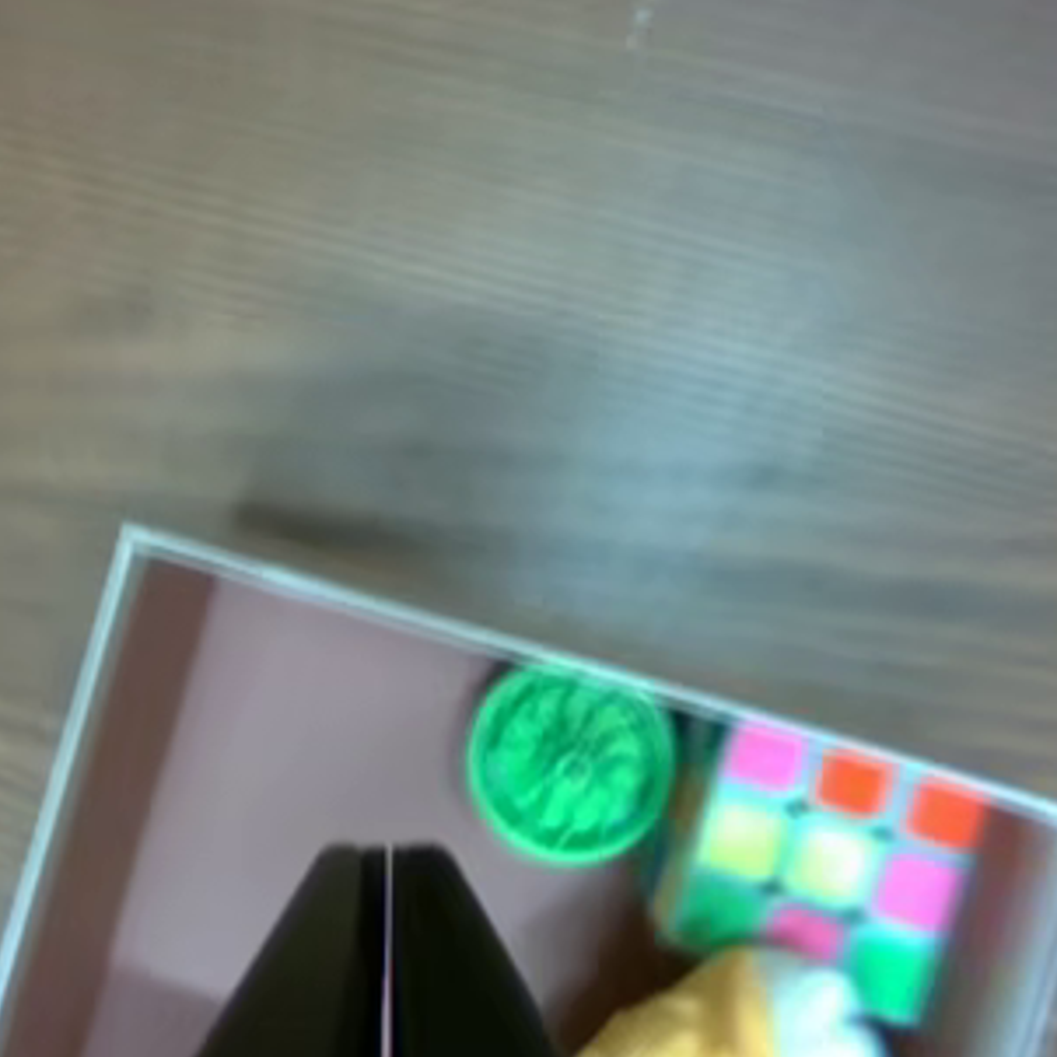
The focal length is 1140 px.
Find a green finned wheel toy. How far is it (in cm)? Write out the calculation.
Location: (572, 754)
Edge pixels: (539, 860), (596, 679)
Size in pixels = sqrt((596 - 539)**2 + (860 - 679)**2) = 190 px
Physical size ~ 4.8 cm
Distance = focal length * physical size / size in pixels = 1140 * 4.8 / 190 = 28.8 cm
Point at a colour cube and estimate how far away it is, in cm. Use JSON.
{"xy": [813, 862], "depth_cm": 24.4}
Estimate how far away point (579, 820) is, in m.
0.284
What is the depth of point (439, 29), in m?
0.315
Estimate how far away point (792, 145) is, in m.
0.304
